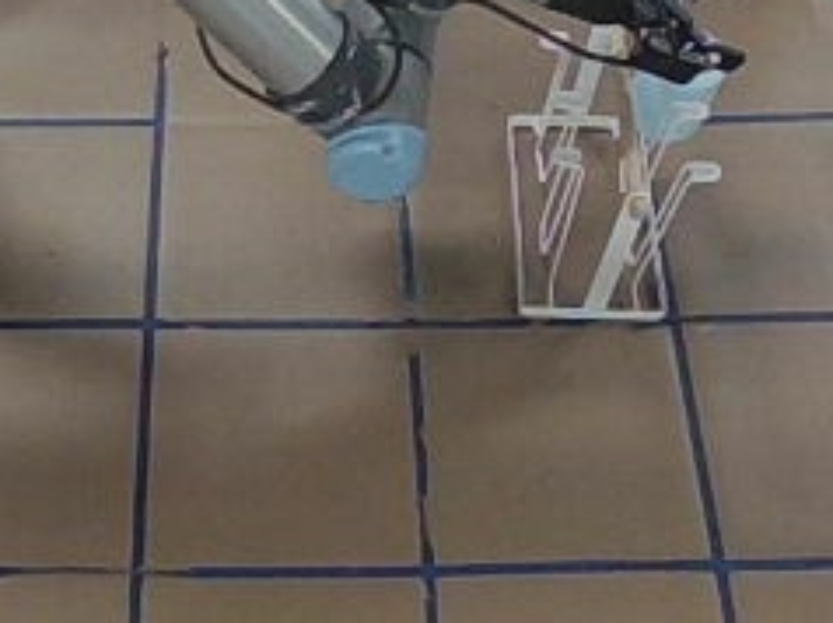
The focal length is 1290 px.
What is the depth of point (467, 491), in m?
1.093
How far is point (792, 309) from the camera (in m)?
1.179
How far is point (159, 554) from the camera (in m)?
1.069
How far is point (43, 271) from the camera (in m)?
1.215
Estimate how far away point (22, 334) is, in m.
1.181
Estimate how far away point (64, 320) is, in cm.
118.4
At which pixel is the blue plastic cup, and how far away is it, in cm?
(663, 110), 113.6 cm
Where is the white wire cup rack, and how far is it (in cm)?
(593, 201), 123.7 cm
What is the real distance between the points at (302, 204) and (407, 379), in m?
0.215
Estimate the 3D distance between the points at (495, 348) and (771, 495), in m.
0.265
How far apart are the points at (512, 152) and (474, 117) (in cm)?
6.0
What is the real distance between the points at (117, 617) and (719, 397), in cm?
55.6
